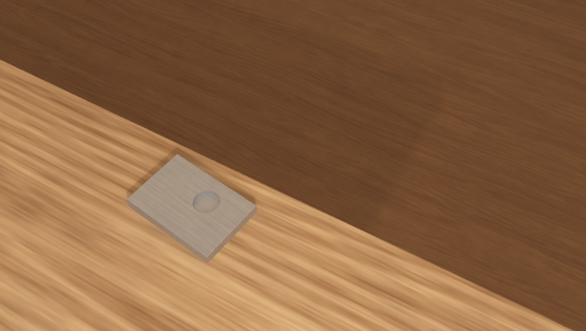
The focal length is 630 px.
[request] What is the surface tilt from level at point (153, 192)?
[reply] 0°.
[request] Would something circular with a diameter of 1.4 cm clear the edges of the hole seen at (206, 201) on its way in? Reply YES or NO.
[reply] YES.
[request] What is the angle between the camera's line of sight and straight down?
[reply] 37°.
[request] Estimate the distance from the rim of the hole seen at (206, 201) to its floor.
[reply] 0.4 cm.
